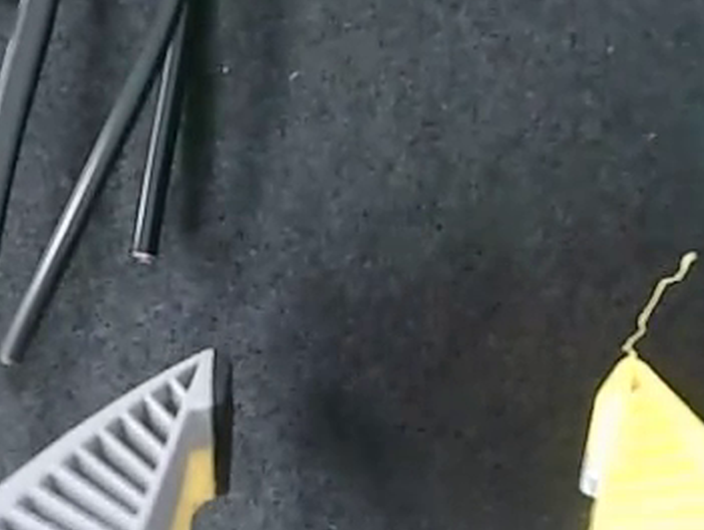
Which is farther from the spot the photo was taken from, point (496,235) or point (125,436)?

Point (496,235) is deeper.

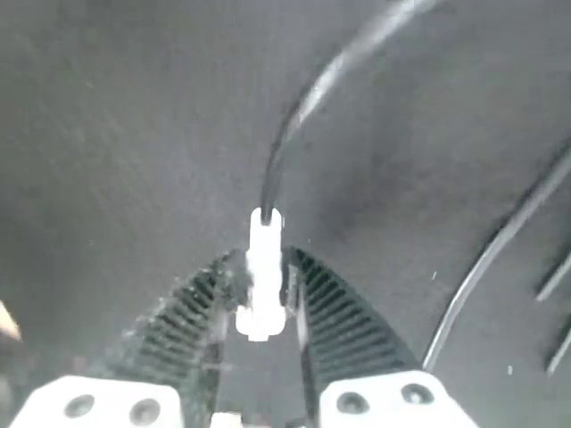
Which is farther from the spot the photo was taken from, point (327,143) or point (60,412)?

Point (327,143) is deeper.

